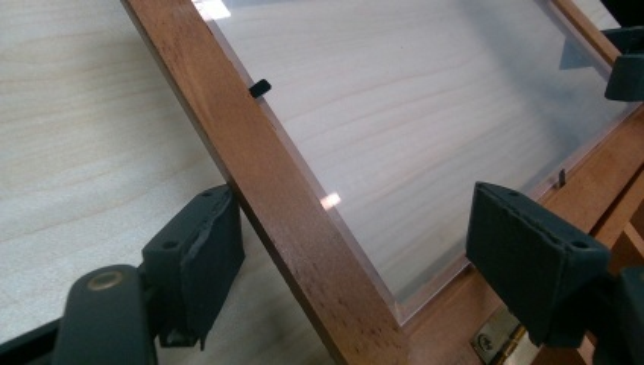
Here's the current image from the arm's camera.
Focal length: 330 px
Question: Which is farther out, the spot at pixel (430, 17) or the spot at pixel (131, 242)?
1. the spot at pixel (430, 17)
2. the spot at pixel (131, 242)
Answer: 1.

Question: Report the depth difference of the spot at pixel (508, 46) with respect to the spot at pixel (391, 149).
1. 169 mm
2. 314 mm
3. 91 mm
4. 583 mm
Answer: 3.

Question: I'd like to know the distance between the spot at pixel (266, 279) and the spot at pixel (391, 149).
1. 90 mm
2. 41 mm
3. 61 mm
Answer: 1.

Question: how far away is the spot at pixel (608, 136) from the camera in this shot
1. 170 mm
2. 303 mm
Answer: 1.

